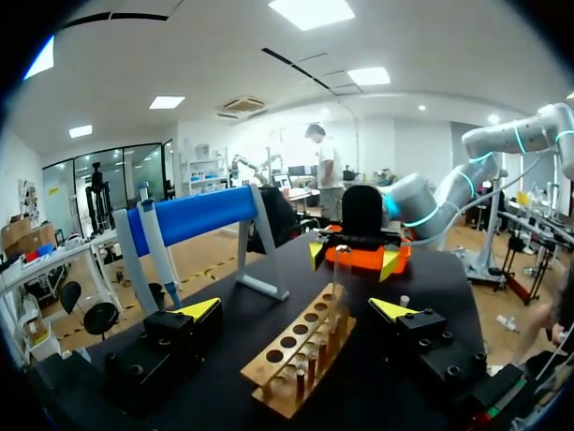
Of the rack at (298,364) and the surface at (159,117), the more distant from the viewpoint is the surface at (159,117).
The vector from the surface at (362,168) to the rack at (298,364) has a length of 5.36 m.
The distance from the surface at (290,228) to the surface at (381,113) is 4.42 m.
